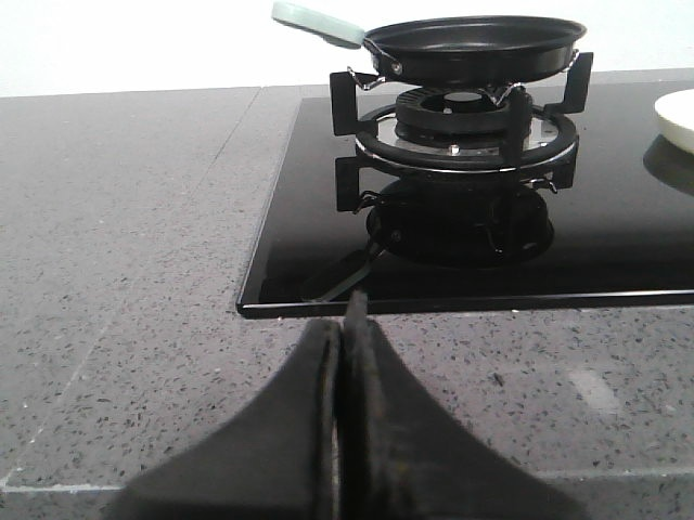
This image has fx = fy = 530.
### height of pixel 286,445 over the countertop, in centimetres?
9.2 centimetres

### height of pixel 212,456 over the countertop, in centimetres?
9.4 centimetres

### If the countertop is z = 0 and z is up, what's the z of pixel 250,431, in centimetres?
9.0 centimetres

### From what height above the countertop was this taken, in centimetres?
14.7 centimetres

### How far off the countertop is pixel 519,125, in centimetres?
3.7 centimetres

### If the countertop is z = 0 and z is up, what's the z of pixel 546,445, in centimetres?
0.0 centimetres

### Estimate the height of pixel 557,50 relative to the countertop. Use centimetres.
8.4 centimetres

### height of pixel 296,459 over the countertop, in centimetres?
9.3 centimetres

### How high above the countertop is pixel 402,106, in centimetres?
3.9 centimetres

